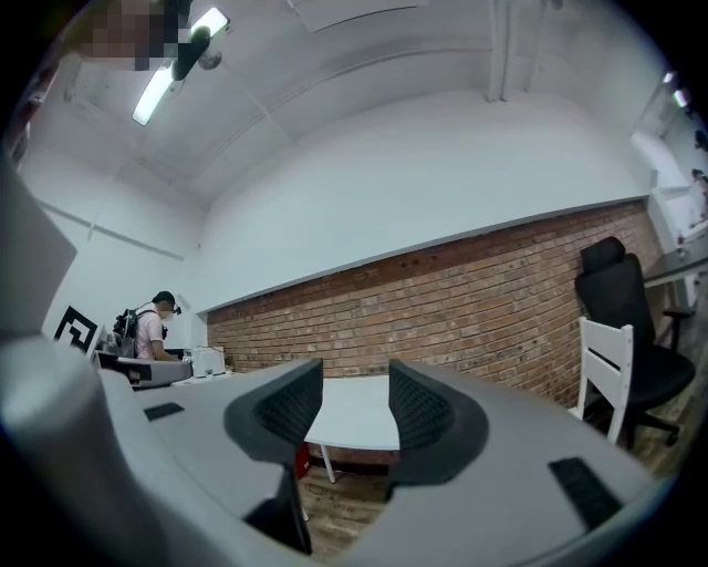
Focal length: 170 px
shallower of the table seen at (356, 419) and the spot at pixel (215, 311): The table seen at (356, 419)
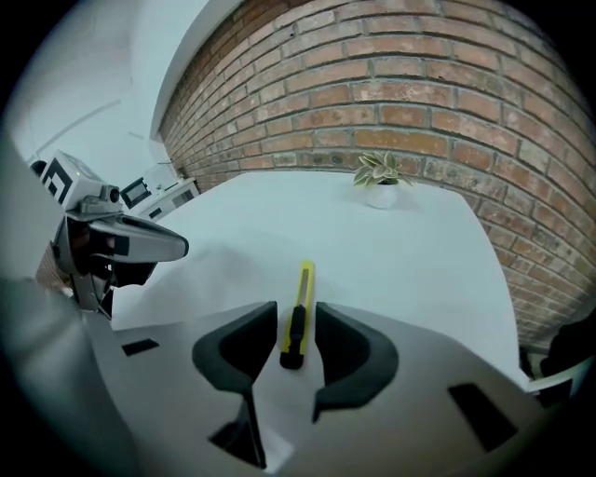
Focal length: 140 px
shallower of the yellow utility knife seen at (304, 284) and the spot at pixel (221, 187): The yellow utility knife seen at (304, 284)
